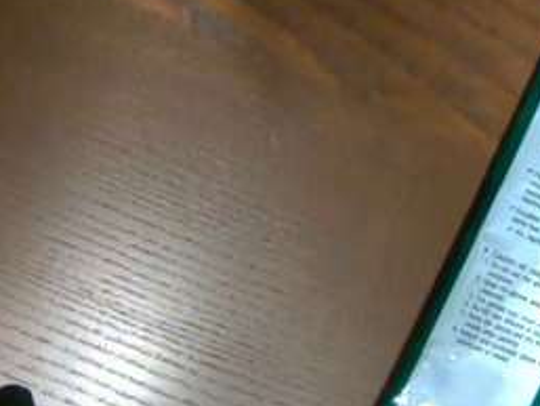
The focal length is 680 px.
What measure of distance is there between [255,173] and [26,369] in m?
0.11

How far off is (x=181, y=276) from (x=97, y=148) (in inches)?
2.18

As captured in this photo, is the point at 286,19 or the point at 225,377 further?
the point at 225,377

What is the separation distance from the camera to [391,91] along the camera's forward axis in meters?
0.25

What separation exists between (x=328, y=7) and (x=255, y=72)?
0.04m

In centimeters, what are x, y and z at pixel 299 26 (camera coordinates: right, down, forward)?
(1.1, -6.3, 24.3)

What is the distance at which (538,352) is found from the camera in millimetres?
251

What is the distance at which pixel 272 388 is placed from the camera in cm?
26.5

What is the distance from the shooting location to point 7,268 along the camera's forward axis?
0.26 m

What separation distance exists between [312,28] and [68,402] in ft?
0.54

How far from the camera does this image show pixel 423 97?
0.25 m

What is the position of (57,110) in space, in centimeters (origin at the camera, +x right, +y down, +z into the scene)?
(-7.4, -3.3, 24.8)

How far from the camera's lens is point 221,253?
256mm

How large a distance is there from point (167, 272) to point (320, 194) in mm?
63

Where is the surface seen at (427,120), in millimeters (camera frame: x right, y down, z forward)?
(59, -31, 249)

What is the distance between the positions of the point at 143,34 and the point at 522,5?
0.14 meters

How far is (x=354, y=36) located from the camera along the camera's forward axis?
244 millimetres

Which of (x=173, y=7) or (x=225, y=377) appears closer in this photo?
(x=173, y=7)

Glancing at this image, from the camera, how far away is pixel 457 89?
247 millimetres

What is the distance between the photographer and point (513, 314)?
0.25 m
